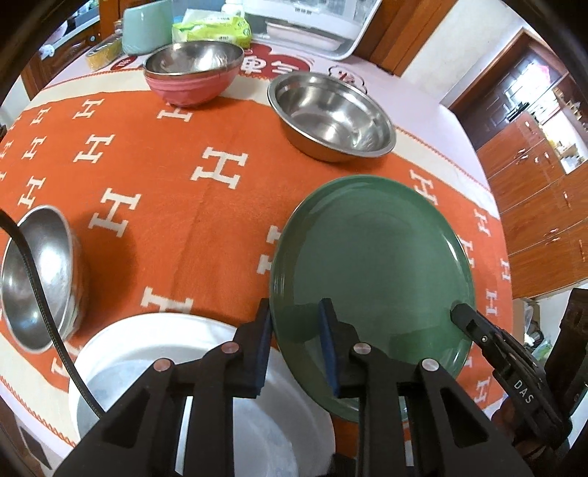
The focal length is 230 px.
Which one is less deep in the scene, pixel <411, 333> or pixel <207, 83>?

Pixel <411, 333>.

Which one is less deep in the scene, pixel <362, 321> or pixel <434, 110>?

Pixel <362, 321>.

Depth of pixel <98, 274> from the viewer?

Approx. 14.1 centimeters.

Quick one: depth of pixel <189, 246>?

Approx. 17.2 centimeters.

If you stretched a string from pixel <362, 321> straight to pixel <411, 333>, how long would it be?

Approx. 4.5 centimeters.

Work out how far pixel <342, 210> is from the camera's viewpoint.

Approx. 15.2 centimeters.

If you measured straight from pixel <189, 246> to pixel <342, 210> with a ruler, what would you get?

Approx. 12.3 centimeters.

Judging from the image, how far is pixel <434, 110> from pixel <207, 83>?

Approx. 56.0 centimeters.

